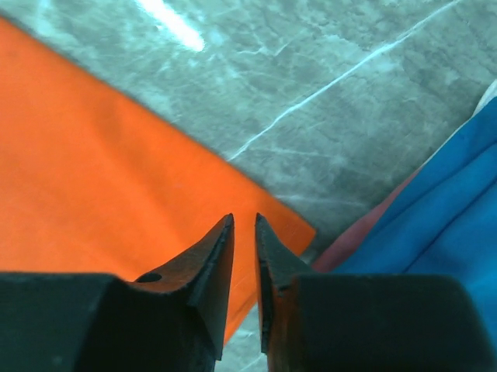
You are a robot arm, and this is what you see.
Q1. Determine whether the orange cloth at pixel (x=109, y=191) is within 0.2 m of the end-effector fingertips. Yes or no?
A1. yes

